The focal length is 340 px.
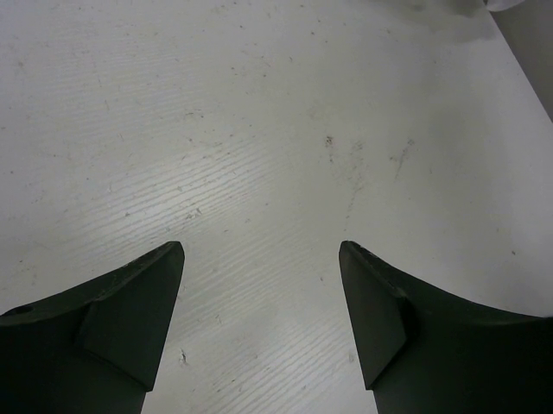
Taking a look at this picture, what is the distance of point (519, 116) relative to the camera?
1.420 ft

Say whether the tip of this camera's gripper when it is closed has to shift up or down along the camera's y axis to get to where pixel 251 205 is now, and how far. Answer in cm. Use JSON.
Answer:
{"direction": "up", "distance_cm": 2.1}

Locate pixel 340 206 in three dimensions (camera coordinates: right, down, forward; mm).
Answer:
(57, -4, 275)

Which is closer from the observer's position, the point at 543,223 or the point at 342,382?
the point at 342,382

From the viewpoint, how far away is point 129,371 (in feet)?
0.312

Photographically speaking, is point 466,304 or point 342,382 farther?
point 342,382

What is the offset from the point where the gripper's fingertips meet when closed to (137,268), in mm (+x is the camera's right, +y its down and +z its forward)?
(-37, 2, -42)

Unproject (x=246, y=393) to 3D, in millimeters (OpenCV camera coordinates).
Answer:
(-15, 114, 209)

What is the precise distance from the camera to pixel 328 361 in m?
0.237

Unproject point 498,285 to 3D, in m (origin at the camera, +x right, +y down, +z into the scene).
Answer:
(0.228, 0.074, 0.333)

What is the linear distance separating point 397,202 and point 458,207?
0.081 metres

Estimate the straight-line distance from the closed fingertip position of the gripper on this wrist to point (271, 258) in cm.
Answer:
9.0

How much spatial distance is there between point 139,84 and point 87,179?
77 mm

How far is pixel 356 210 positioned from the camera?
0.281m

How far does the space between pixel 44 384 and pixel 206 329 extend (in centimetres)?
15.1

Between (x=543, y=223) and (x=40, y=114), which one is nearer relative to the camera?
(x=40, y=114)

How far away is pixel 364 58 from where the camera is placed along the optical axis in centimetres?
33.3

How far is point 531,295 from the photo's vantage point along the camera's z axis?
1.156 ft

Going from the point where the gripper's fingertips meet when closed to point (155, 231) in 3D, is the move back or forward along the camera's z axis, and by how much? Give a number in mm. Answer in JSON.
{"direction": "forward", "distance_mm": 60}

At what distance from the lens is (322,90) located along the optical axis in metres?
0.298

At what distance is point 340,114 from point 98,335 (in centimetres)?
27.1

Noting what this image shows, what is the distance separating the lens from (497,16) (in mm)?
478

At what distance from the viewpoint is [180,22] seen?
25.5 cm

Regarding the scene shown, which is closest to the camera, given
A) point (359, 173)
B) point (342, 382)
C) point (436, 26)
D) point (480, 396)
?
point (480, 396)

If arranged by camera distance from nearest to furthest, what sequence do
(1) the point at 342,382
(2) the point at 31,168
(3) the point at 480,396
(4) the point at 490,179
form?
(3) the point at 480,396 < (2) the point at 31,168 < (1) the point at 342,382 < (4) the point at 490,179

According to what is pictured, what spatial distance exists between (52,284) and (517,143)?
19.65 inches

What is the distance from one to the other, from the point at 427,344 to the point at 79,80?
239mm
